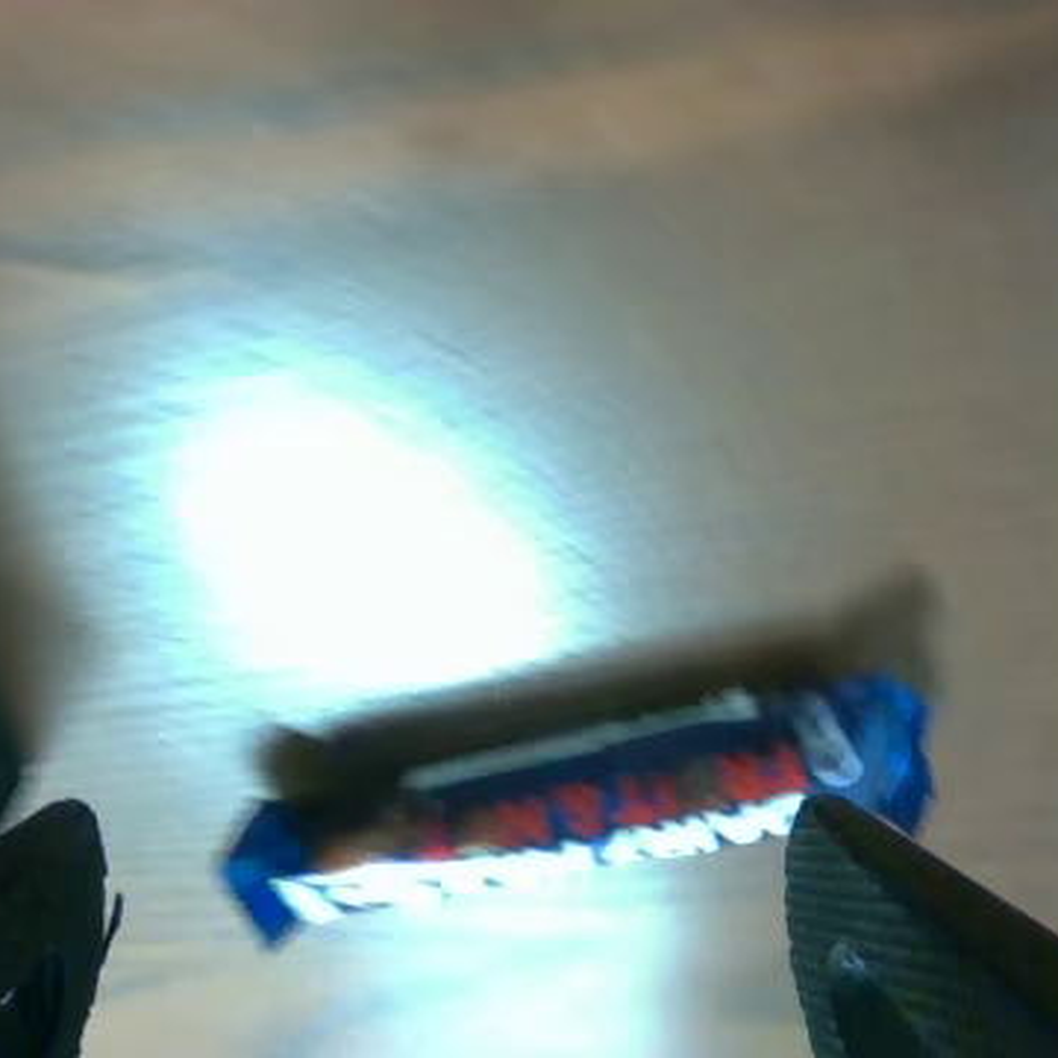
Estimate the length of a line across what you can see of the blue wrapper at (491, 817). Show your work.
True size ≈ 13.9 cm
Opposite edges: (227, 865), (921, 741)
Size in the image = √((921 − 227)² + (865 − 741)²) = 705 px
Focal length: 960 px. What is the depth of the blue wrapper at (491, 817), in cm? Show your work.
Distance = focal length × true size ÷ size in the image = 960 × 13.9 ÷ 705 = 18.9 cm
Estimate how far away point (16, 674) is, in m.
0.20
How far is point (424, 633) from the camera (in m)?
0.19
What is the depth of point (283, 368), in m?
0.16
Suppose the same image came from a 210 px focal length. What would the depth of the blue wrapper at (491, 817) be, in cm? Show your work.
Distance = focal length × true size ÷ size in the image = 210 × 13.9 ÷ 705 = 4.1 cm
